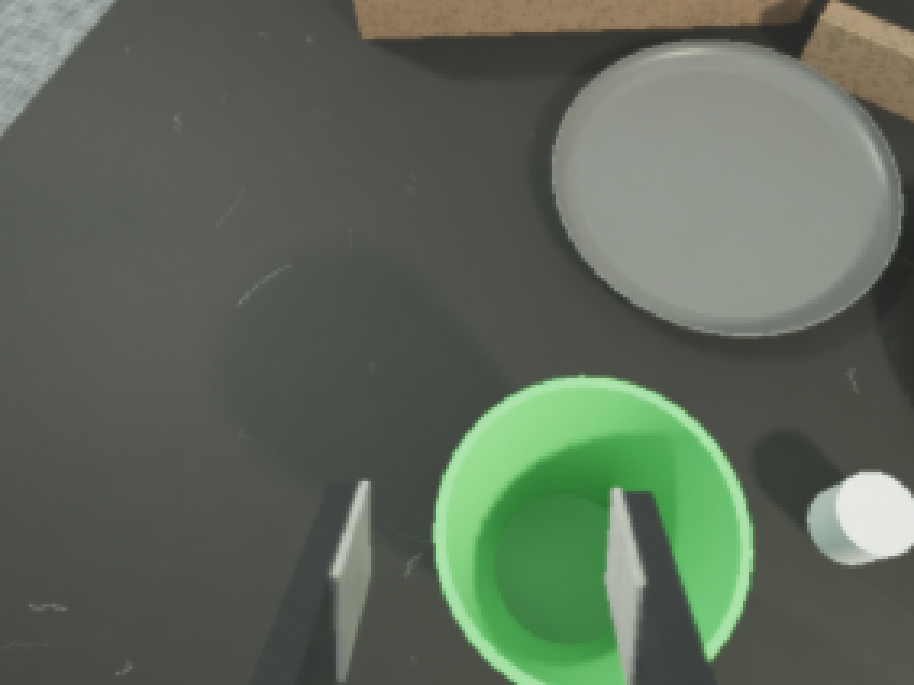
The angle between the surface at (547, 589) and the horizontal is 0 deg.
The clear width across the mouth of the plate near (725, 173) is 16.9 cm.
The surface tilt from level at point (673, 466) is 83 deg.
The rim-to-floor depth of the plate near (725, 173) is 1.0 cm.
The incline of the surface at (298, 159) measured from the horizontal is 0 deg.
